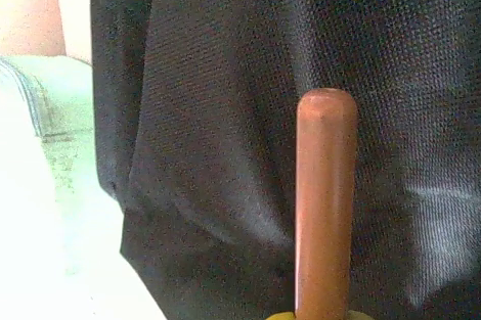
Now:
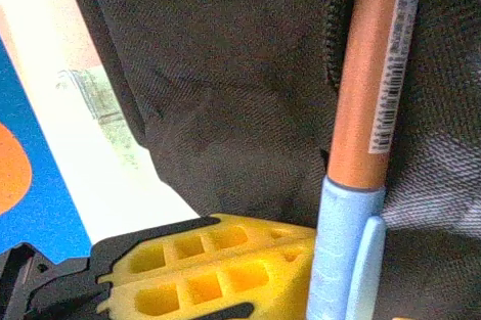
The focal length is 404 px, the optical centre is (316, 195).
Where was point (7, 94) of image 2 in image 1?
out of view
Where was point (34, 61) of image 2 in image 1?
out of view
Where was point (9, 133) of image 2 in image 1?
out of view
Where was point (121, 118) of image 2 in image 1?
[68, 139]
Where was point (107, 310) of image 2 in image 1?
out of view
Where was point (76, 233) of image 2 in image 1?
out of view
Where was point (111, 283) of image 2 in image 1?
out of view
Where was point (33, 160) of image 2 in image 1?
out of view
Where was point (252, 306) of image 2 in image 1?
out of view
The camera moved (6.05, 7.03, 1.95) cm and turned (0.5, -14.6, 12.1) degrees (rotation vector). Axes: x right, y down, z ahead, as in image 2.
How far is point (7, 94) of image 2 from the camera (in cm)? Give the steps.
In image 1: out of view, so can't triangulate
Depth by eye ≈ 54.0 cm
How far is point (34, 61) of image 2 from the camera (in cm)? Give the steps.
In image 1: out of view, so can't triangulate
Depth by eye ≈ 55.1 cm
